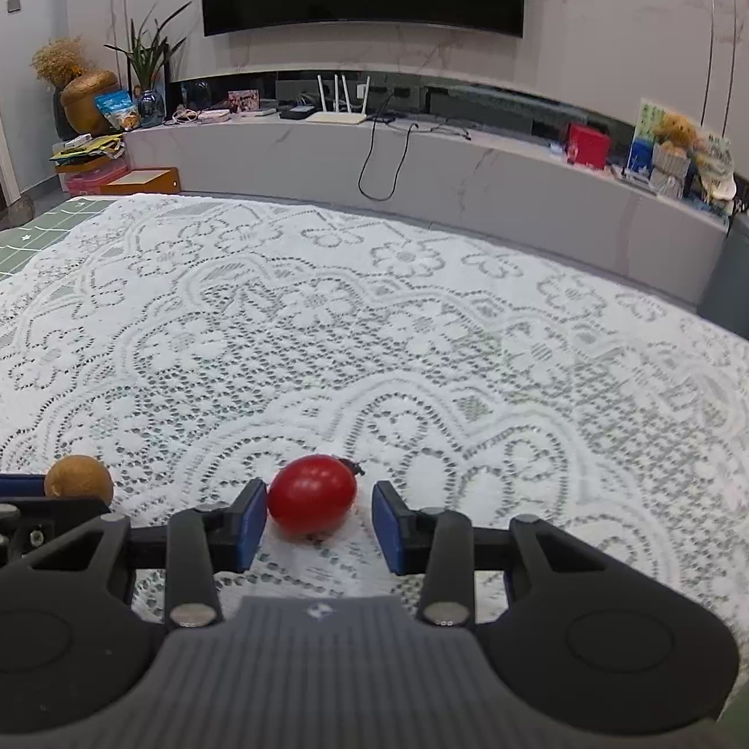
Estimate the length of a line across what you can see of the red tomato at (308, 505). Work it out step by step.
Physical span: about 2.9 cm
Edges: (301, 534), (321, 454)
Span in pixels = sqrt((321 - 301)^2 + (534 - 454)^2) = 82 px
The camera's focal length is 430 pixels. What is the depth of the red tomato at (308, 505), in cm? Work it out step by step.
Distance = focal length * physical span / span in pixels = 430 * 2.9 / 82 = 15.2 cm
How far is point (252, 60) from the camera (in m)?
1.387
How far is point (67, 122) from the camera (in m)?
1.664
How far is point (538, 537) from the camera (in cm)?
8.1
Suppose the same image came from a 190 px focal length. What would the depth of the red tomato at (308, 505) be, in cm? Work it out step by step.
Distance = focal length * physical span / span in pixels = 190 * 2.9 / 82 = 6.7 cm
